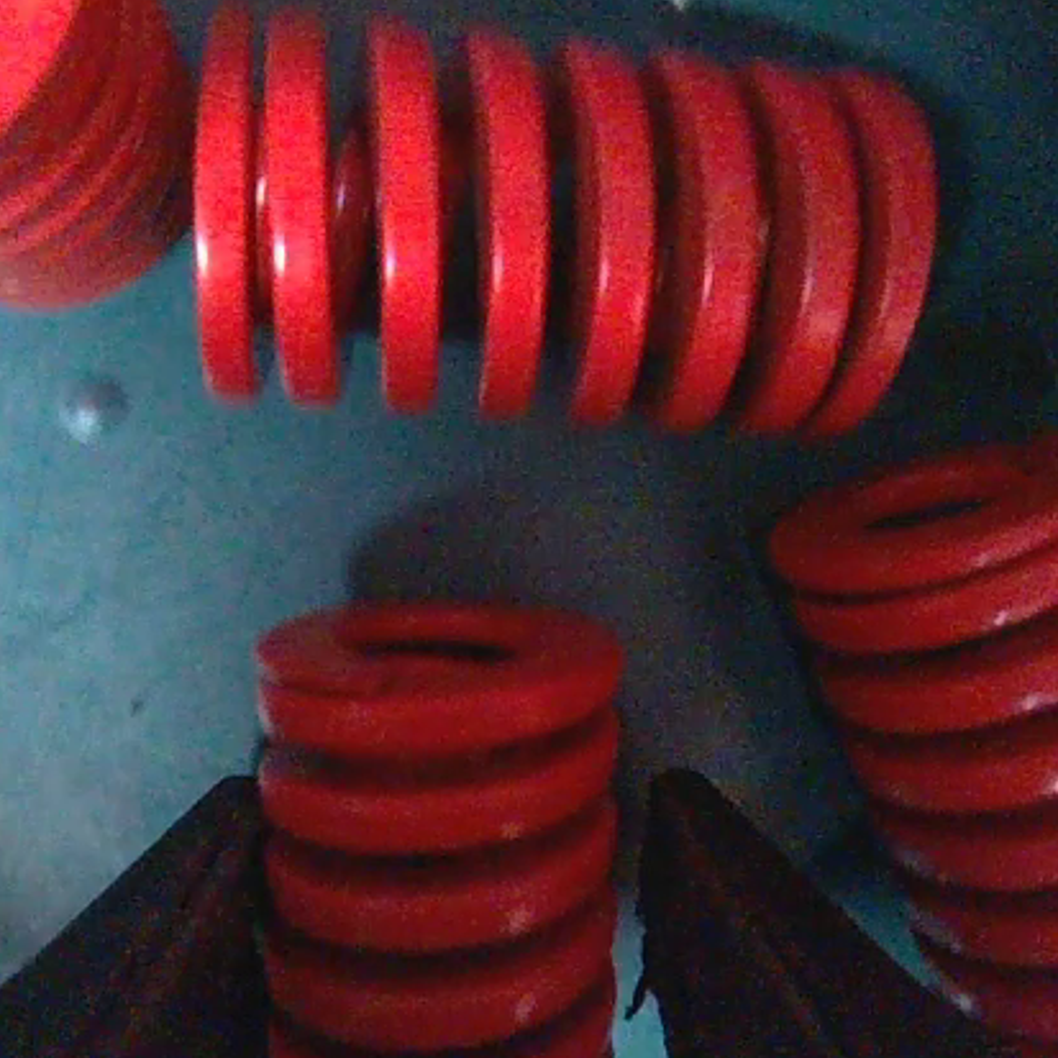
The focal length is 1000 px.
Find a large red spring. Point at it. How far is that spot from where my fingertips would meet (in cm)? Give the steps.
Where the fingertips would meet: pixel (469, 819), depth ≈ 9.6 cm
Large red spring: pixel (444, 736), depth ≈ 7.1 cm
Ahead = object depth − fingertip depth = 7.1 − 9.6 = -2.5 cm
Right of the fingertips ≈ -0.2 cm
Down from the fingertips ≈ -1.5 cm
Straight-line distance = √(ahead² + right² + down²) = √((-2.5)² + (-0.2)² + (-1.5)²) = 2.9 cm
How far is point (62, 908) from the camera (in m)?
0.094
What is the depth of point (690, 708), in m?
0.099
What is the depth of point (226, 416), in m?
0.091
